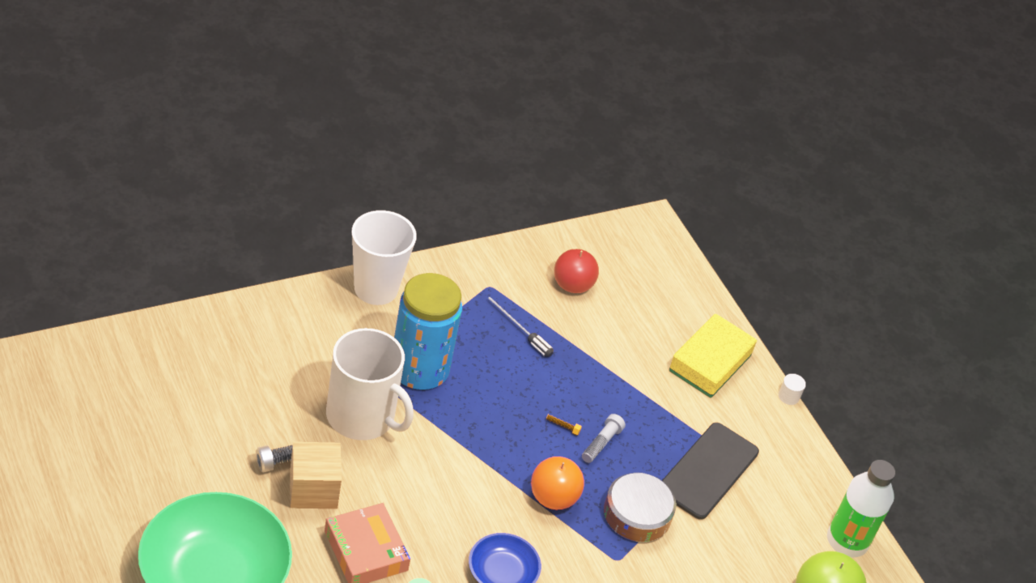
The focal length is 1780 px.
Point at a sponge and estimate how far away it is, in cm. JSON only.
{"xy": [712, 355], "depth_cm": 234.5}
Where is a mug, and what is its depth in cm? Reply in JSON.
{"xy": [363, 398], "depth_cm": 214.1}
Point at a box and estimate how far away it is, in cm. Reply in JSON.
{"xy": [367, 544], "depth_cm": 206.2}
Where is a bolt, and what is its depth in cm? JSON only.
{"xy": [604, 436], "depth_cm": 223.8}
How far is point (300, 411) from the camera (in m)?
2.215
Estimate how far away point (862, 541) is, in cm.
217.0
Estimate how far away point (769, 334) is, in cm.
356.8
